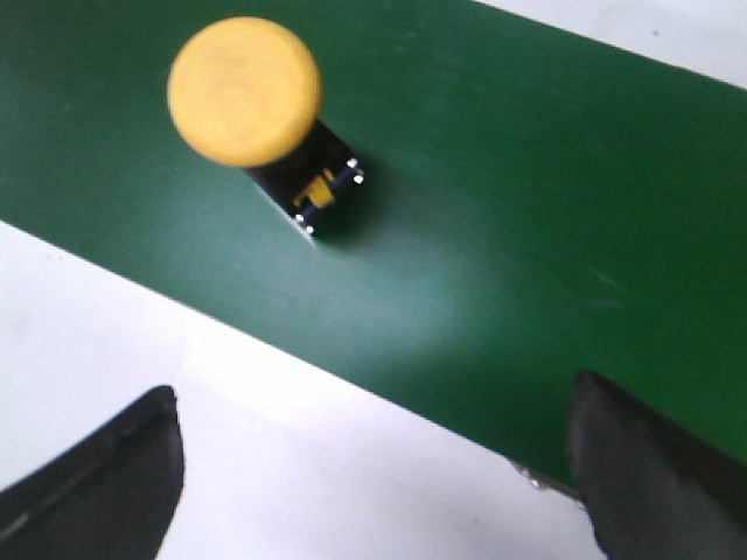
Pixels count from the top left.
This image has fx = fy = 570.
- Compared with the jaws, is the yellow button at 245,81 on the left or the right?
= left
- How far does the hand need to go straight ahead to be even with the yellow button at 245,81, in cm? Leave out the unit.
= 4.8
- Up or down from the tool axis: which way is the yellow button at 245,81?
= up
